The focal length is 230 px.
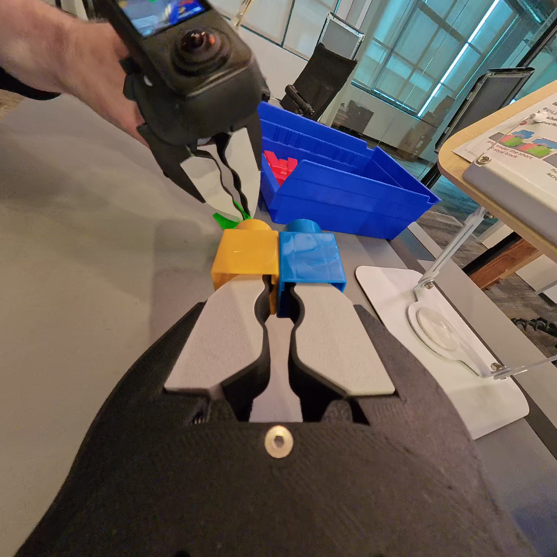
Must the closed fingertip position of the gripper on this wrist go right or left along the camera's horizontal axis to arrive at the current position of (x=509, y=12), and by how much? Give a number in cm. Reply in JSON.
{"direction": "right", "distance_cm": 409.0}

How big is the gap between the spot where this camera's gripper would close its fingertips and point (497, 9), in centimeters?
723.3

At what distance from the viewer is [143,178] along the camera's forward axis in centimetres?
30.8

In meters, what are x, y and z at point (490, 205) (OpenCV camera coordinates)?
(0.207, -0.072, 0.228)

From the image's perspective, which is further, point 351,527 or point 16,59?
point 16,59

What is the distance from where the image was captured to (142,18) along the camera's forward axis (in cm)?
10.5

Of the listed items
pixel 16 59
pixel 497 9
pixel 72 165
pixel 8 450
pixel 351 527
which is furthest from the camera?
pixel 497 9

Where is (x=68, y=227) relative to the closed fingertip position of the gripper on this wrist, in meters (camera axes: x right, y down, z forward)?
(-0.197, -0.040, 0.073)

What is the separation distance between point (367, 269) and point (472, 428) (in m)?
0.213

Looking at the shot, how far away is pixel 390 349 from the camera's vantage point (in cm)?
7.6

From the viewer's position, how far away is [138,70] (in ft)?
0.469

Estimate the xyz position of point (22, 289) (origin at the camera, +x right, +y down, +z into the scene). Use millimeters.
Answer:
(-187, 8, 170)

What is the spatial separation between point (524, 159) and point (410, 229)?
327 millimetres

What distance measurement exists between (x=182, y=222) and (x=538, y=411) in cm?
49.4

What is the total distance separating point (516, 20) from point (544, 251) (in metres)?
7.283

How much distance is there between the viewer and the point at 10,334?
0.151m

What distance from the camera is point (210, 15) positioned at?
104 mm

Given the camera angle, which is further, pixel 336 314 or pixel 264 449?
pixel 336 314

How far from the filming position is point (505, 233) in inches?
124.21

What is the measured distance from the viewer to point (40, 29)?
16.2 centimetres

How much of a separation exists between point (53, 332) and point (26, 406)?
4.6 centimetres

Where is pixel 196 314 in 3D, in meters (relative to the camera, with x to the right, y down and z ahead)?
(-0.031, 0.014, 0.089)

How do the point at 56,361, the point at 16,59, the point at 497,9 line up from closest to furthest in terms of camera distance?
the point at 56,361 < the point at 16,59 < the point at 497,9

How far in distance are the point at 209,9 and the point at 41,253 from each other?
8.36 inches

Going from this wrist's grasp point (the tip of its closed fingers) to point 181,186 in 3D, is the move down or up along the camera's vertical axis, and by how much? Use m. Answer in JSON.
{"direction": "up", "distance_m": 0.072}

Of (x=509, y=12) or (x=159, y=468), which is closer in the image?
(x=159, y=468)

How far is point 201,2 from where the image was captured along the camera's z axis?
0.344 ft
